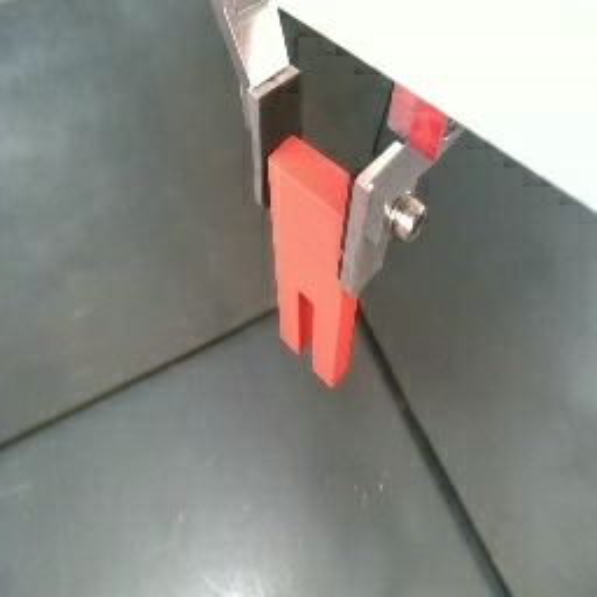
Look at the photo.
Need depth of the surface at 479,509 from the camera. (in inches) 9 in
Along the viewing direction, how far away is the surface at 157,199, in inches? 11 in
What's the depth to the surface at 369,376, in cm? 29 cm
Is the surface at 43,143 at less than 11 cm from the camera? no
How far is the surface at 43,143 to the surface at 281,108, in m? 0.20 m
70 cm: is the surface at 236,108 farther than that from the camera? no
